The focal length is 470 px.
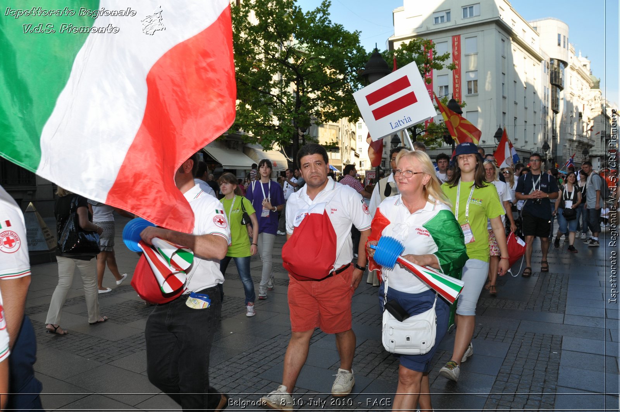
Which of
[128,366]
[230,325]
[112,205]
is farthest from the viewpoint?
[230,325]

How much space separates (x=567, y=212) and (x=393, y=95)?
9.03 meters

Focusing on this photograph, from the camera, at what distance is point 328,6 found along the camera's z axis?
802 inches

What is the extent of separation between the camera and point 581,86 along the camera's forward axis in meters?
76.9

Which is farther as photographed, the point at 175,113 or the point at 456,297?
the point at 456,297

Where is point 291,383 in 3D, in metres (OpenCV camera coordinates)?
(-0.14, 1.37, 3.63)

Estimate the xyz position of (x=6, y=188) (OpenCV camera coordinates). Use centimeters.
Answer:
(-1157, -68, 1788)

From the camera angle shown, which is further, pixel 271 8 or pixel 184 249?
pixel 271 8

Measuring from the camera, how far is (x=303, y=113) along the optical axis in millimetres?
19516

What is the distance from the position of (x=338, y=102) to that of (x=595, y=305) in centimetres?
1519

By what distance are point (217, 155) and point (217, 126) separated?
30.7m

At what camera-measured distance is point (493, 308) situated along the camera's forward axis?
6559 millimetres

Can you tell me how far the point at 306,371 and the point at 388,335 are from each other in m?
1.65

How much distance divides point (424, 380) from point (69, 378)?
3.17m

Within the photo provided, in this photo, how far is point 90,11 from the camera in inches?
71.7

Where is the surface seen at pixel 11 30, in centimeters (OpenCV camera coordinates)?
(-102, -60, 161)

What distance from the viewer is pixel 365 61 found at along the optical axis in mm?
19109

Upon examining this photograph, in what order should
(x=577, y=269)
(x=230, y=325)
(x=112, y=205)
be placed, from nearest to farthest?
(x=112, y=205)
(x=230, y=325)
(x=577, y=269)

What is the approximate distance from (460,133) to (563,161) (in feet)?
244

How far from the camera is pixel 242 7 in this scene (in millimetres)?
20266

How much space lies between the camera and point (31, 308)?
263 inches

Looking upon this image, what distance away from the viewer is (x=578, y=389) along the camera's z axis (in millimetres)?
3928

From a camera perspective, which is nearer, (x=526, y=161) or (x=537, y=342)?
(x=537, y=342)
